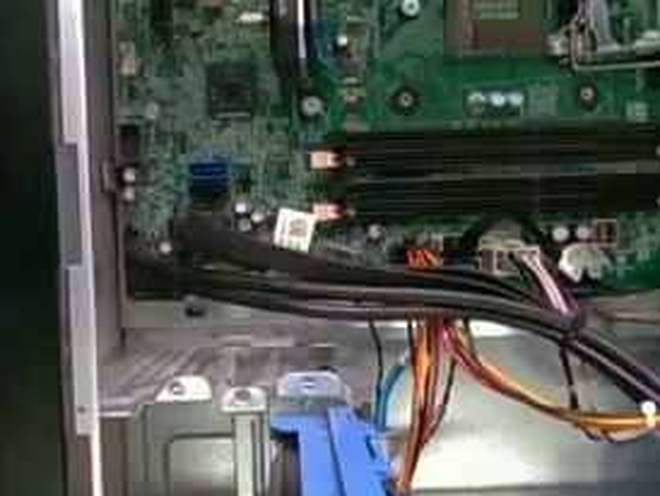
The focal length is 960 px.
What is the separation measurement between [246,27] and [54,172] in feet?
0.571

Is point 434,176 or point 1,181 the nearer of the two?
point 1,181

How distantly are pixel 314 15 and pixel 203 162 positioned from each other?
8.3 cm

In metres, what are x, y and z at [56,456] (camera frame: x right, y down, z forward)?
(-0.070, 0.053, 0.240)

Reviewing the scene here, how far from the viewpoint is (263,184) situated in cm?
39.4

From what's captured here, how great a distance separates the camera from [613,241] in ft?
1.286

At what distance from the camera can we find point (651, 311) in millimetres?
400

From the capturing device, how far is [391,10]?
395 millimetres

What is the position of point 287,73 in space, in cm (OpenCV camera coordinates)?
(-1.6, -6.3, 34.6)

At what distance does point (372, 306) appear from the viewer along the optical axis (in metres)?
0.327

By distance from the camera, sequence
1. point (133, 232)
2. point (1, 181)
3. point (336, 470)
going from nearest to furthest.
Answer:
point (336, 470) < point (1, 181) < point (133, 232)

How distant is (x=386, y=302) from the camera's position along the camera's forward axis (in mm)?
329

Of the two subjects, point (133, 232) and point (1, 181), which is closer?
point (1, 181)

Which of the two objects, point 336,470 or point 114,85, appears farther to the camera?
point 114,85

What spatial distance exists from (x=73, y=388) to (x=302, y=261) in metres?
0.103

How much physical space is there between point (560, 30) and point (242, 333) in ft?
0.598

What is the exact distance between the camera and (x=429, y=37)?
396mm

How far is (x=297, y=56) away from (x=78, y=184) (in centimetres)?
11.2

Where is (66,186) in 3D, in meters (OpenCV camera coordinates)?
(-0.068, -0.016, 0.243)

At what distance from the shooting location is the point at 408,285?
0.331 m

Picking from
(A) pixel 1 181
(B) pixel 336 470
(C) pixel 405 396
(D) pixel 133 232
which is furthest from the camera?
(D) pixel 133 232

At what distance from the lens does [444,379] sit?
415 mm

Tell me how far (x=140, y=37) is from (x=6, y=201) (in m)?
0.171
